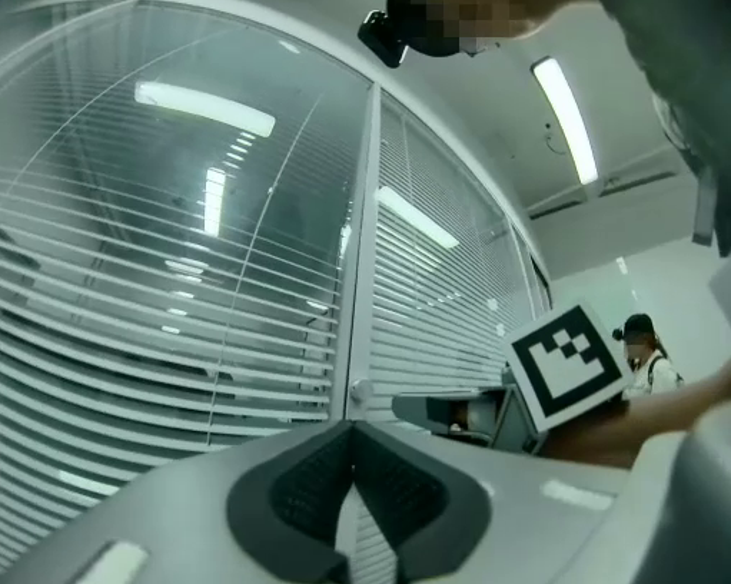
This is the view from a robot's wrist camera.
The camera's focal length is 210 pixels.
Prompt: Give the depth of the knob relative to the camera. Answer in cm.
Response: Approx. 27.1 centimetres

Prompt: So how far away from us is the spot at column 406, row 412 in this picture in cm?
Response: Approx. 18.5 centimetres

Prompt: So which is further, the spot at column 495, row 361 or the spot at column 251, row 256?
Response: The spot at column 495, row 361

